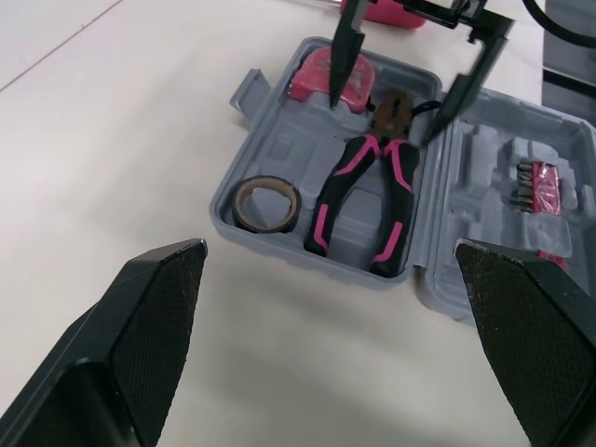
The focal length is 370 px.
1. Pixel [530, 234] to the tape roll at [243, 207], how far?
1. 11.0 cm
2. 18.4 cm
2. 18.4 cm
2. Depth to pixel [306, 301], please.
1. 20.6 cm
2. 29.6 cm
1. 20.6 cm
3. Depth check: is pixel [306, 257] in front of pixel [218, 47] from the camera's point of view?
1. Yes
2. No
1. Yes
4. Estimate, in the real 3D scene, the distance from pixel [217, 47] to pixel [306, 301].
1. 24.7 cm
2. 13.7 cm
1. 24.7 cm
5. In this photo, does the tape roll at [243, 207] lie less than 50 cm from the point the shot was taken from?
1. Yes
2. No
1. Yes
6. Seen from the camera, which is farther off, pixel [377, 368] or pixel [137, 133]?
1. pixel [377, 368]
2. pixel [137, 133]
2. pixel [137, 133]
7. please estimate depth for pixel [217, 47]
1. 104.2 cm
2. 18.2 cm
3. 58.3 cm
4. 32.6 cm
4. 32.6 cm
